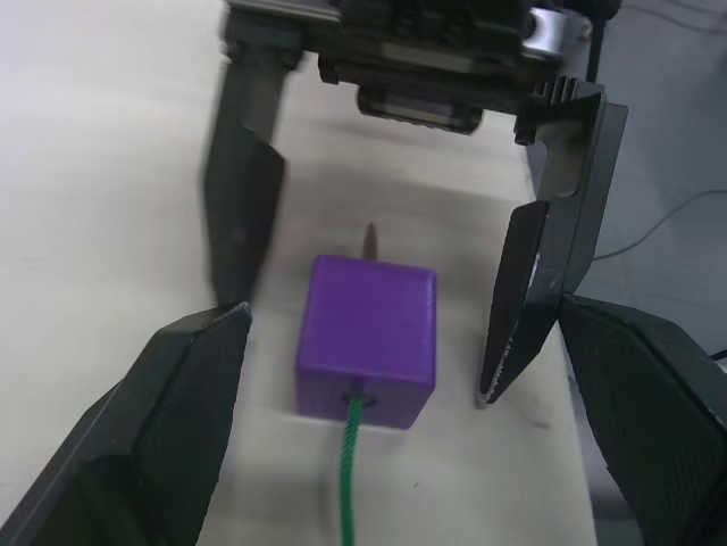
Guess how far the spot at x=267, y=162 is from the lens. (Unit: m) ~0.114 metres.
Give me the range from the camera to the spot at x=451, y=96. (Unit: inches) ~4.7 inches.
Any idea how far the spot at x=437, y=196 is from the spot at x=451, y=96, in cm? ~4.6 centimetres.
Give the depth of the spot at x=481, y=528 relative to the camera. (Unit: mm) ~100 millimetres.
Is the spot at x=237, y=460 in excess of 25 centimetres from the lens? Nope.
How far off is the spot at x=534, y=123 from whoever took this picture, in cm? ~11.7 centimetres.
